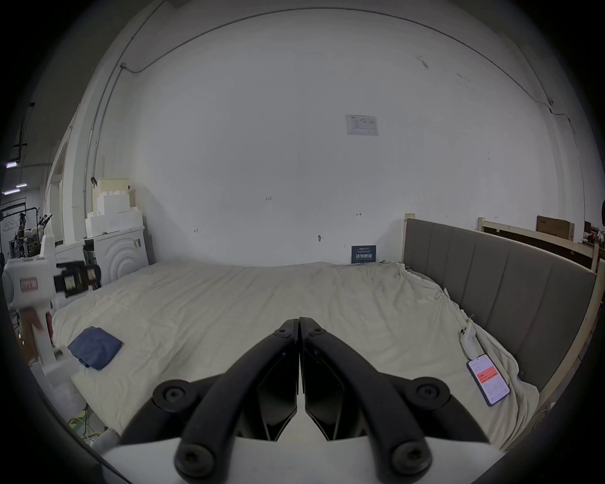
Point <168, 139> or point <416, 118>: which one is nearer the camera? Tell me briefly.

Point <416, 118> is closer to the camera.

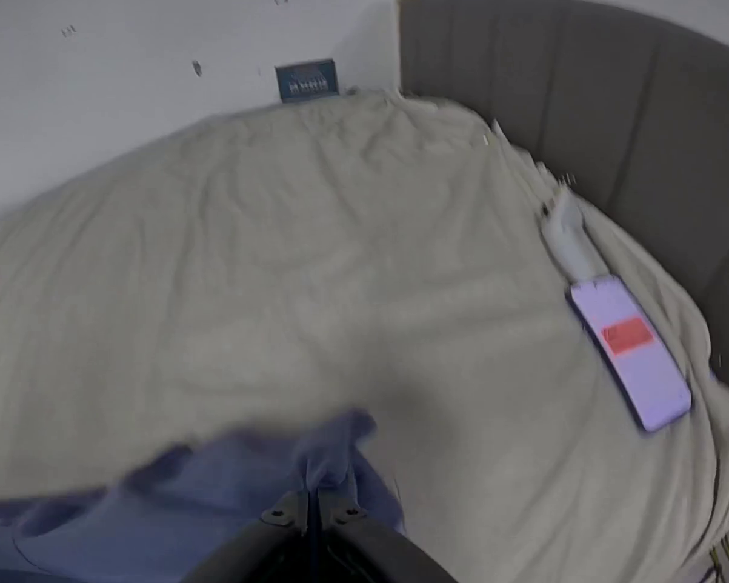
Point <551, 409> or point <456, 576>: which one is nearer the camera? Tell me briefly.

Point <456, 576> is closer to the camera.

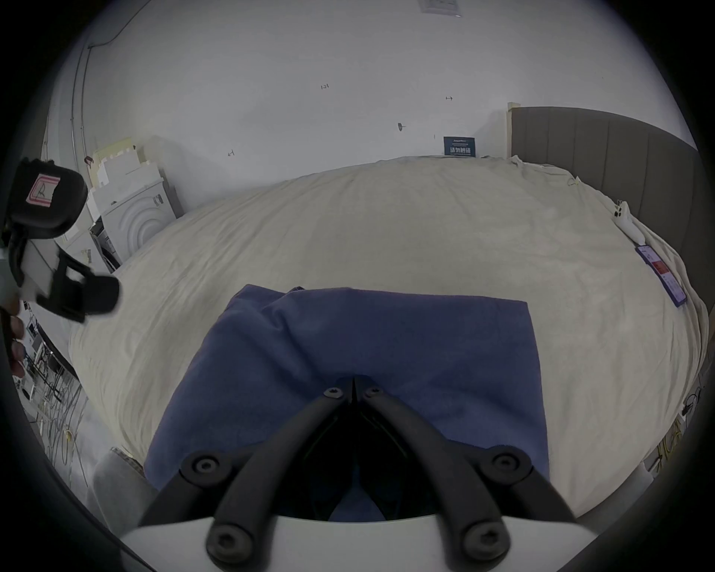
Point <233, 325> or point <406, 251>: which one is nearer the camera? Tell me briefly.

Point <233, 325> is closer to the camera.

